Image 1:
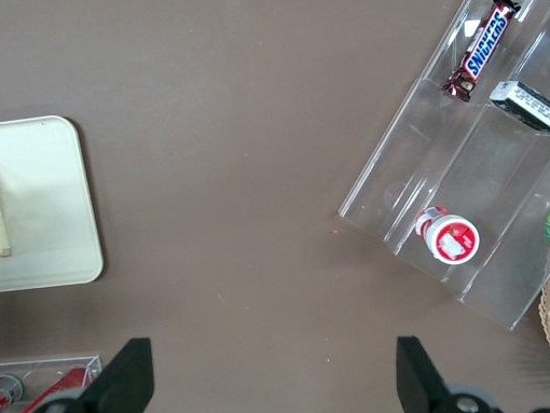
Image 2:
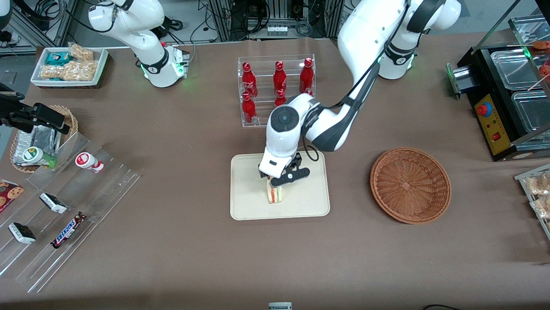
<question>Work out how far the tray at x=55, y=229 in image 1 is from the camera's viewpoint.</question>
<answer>approx. 675 mm</answer>
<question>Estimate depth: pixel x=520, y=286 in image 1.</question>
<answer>approx. 536 mm</answer>
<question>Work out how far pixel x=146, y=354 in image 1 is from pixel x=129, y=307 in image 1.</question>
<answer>approx. 587 mm</answer>
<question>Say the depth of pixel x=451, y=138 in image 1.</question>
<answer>approx. 577 mm</answer>
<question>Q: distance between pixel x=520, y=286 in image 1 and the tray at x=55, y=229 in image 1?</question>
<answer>approx. 663 mm</answer>
